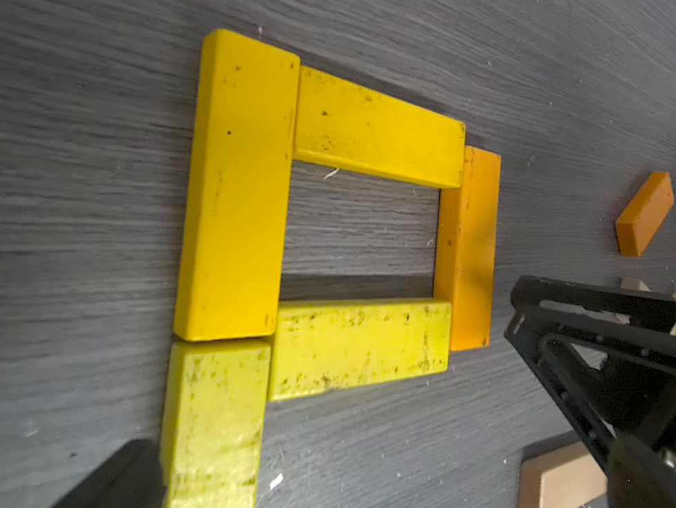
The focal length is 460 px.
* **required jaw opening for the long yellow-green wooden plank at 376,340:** 3.1 cm
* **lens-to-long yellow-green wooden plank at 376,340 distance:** 18.4 cm
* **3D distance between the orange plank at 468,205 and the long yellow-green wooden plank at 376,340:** 7.7 cm
